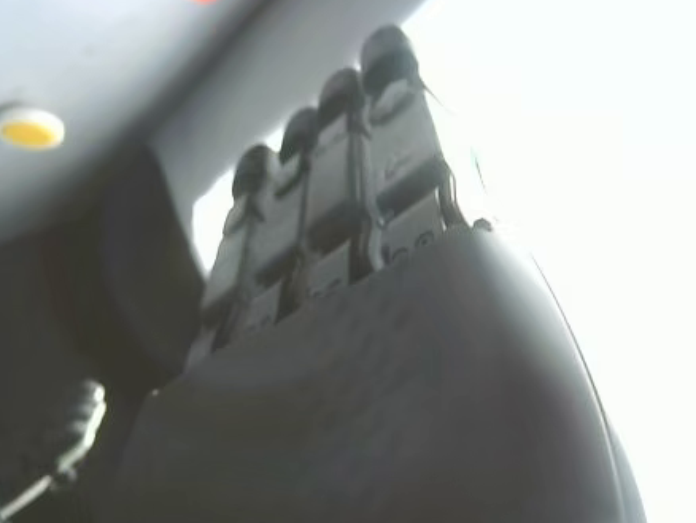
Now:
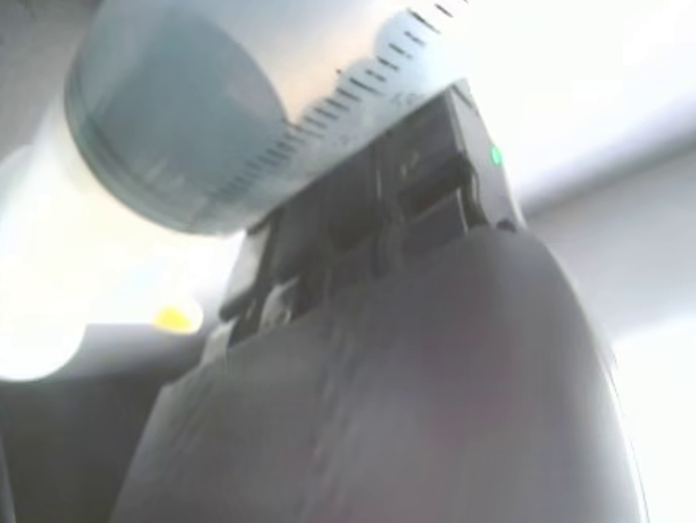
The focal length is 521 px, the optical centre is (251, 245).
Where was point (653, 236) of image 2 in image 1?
out of view
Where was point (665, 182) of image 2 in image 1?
out of view
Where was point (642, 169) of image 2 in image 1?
out of view
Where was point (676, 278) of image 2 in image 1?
out of view
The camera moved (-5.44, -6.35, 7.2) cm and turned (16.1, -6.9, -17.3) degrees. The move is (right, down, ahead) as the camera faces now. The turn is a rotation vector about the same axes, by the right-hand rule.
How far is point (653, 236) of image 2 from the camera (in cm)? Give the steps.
In image 1: out of view, so can't triangulate
Estimated depth: about 34.0 cm
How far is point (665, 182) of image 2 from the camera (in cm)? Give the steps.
In image 1: out of view, so can't triangulate
Estimated depth: about 34.1 cm
